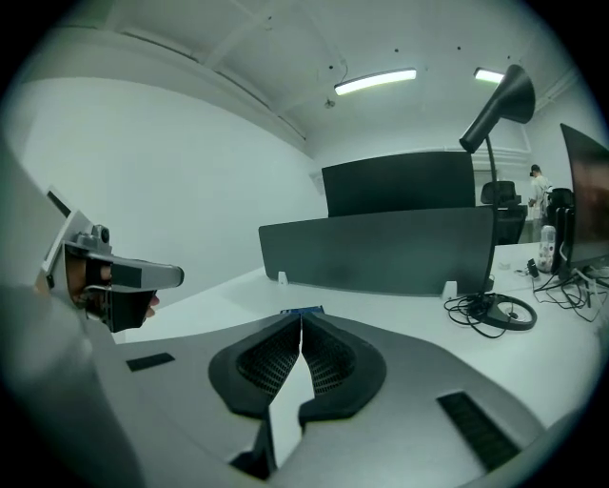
3D distance between pixel (x=250, y=123) and pixel (x=324, y=134) = 209 cm
nearer of pixel (x=324, y=134) and pixel (x=338, y=176) = pixel (x=338, y=176)
pixel (x=252, y=151) farther than pixel (x=227, y=274) by = 36 cm
pixel (x=330, y=111) distance from lens = 248 cm
